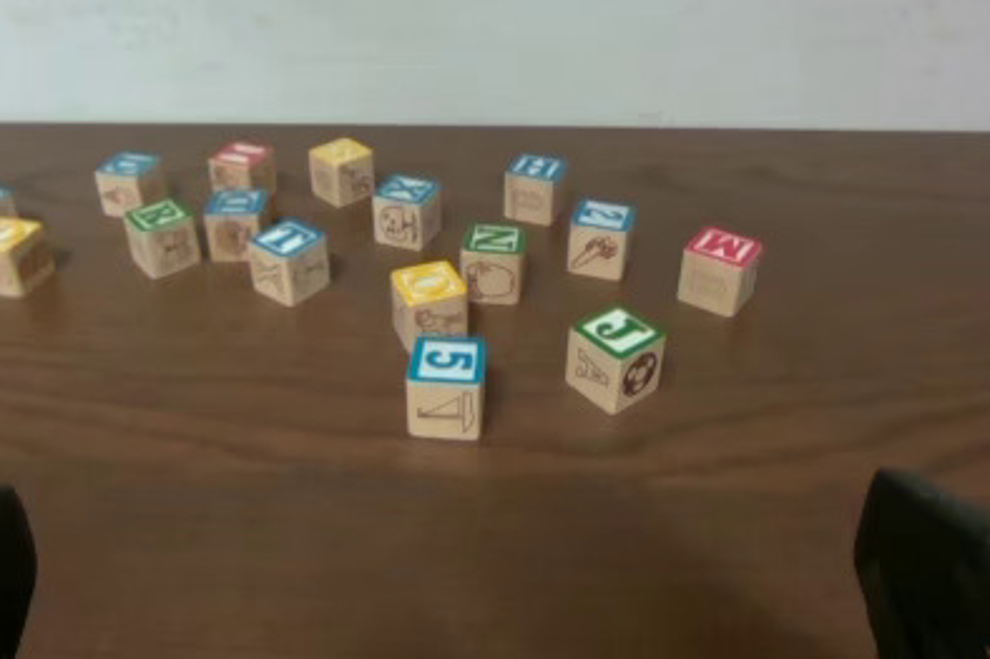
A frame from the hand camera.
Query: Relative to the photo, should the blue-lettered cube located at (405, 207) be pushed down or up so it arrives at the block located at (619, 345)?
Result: down
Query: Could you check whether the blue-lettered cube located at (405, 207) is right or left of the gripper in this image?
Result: left
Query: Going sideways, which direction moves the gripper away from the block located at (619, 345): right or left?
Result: left
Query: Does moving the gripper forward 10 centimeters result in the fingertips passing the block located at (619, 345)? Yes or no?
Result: No.
